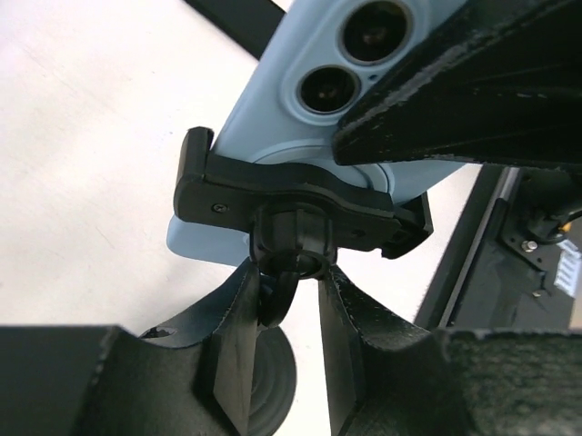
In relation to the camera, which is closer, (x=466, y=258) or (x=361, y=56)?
(x=361, y=56)

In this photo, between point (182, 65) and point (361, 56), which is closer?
point (361, 56)

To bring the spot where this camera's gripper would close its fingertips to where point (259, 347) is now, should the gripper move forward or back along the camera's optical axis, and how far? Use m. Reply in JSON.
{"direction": "forward", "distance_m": 0.146}

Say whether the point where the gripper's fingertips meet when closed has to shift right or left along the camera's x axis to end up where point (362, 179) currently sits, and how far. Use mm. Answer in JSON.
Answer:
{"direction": "right", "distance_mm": 27}

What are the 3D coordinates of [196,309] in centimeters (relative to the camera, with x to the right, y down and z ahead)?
(-2.5, 2.2, 9.1)

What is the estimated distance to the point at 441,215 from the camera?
1.325ft

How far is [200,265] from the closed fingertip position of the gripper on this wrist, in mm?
181

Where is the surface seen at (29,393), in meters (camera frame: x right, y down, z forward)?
(-0.023, 0.015, 0.031)

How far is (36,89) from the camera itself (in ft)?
1.052

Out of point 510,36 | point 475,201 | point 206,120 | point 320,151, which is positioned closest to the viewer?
point 510,36

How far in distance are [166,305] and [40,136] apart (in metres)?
0.185

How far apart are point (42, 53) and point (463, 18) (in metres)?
0.393

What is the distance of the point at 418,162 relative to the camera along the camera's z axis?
12.5cm

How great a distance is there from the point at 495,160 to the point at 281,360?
0.811 feet

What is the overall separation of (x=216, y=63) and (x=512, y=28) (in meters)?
0.367

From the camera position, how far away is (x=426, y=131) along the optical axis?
3.90 inches

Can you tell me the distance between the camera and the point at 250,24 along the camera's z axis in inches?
16.01

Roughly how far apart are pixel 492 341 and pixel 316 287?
30.4cm

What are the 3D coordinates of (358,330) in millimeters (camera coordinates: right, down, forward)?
(14, 22, 75)

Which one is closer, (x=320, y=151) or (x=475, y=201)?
(x=320, y=151)

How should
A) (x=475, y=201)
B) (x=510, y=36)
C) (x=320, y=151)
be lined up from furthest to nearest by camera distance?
(x=475, y=201) → (x=320, y=151) → (x=510, y=36)

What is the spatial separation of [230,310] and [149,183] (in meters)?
0.266

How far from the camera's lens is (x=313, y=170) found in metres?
0.122

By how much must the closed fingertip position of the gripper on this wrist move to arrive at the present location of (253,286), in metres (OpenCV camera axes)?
(-0.011, 0.003, -0.032)

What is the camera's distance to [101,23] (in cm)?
36.2

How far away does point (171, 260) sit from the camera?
1.003 ft

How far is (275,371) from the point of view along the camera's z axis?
0.294 meters
